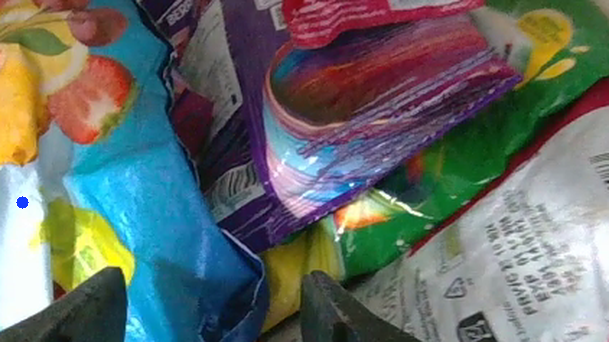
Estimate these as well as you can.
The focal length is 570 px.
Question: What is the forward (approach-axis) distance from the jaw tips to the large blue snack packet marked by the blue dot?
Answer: I'd say 2.8 centimetres.

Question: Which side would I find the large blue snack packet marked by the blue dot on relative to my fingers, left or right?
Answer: The answer is left.

